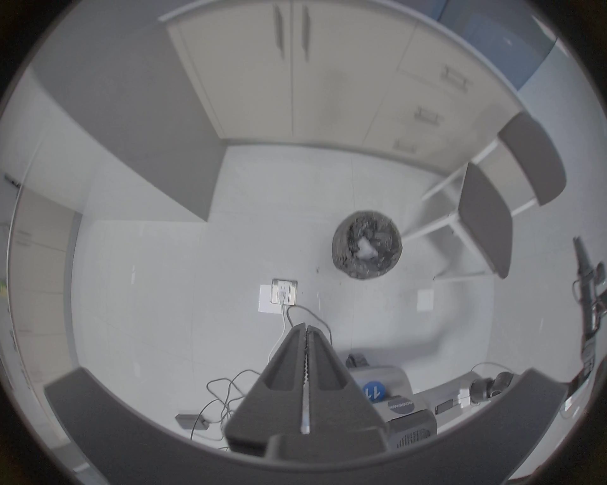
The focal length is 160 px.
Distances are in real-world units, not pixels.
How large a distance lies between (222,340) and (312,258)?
1.959 feet

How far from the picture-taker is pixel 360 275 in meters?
0.552

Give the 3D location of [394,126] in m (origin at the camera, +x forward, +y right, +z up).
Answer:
(0.613, 0.438, 0.560)

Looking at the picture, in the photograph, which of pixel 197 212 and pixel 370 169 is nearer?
pixel 197 212

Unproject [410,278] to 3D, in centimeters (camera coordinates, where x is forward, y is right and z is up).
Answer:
(77.4, 58.0, -19.0)

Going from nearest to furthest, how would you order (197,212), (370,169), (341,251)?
(341,251), (197,212), (370,169)

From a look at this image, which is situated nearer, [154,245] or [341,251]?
[341,251]

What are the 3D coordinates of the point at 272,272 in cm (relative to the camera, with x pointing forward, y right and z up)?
(75.3, -14.4, -13.8)

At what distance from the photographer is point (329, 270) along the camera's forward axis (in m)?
0.768

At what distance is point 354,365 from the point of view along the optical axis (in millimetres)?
570

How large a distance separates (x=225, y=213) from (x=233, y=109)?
0.515 m

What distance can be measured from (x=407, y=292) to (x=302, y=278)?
22.37 inches

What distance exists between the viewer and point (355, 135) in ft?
2.367

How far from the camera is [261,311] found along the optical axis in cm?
71.4

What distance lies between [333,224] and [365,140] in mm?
489

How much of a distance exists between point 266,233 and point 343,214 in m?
0.402

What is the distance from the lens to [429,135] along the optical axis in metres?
0.602

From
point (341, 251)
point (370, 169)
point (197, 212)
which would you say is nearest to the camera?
point (341, 251)

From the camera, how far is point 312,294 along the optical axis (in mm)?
742

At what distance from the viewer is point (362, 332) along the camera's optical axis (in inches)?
27.96

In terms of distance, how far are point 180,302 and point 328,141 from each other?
1.154m

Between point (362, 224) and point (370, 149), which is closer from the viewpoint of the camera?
point (362, 224)

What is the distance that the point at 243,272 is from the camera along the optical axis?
0.746m
